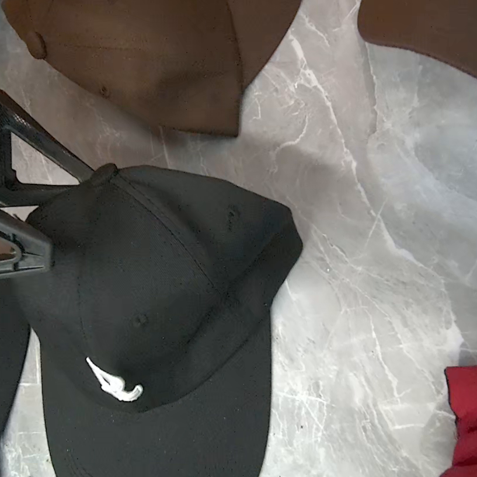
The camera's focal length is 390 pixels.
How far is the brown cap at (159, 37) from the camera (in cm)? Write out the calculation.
Actual span ≈ 19.5 cm
Endpoints: (21, 37), (282, 37)
Apparent span = 282 − 21 = 261 px
Depth = focal length × actual span ÷ apparent span = 390 × 19.5 ÷ 261 = 29.1 cm
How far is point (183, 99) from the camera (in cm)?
29.3
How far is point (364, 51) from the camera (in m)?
0.307
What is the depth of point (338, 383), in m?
0.262
